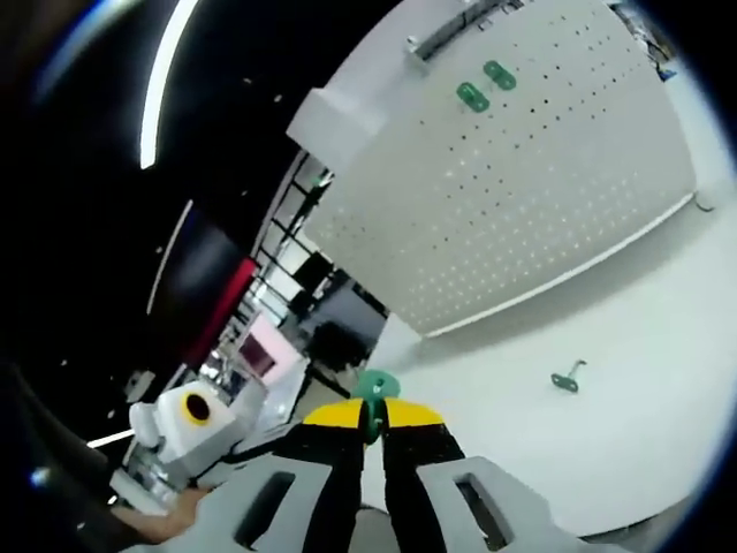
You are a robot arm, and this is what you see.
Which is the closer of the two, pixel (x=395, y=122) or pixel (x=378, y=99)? pixel (x=395, y=122)
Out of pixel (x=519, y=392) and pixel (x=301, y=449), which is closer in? pixel (x=301, y=449)
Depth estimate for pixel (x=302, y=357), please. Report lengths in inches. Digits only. 30.9
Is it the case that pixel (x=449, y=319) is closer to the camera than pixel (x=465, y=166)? nope
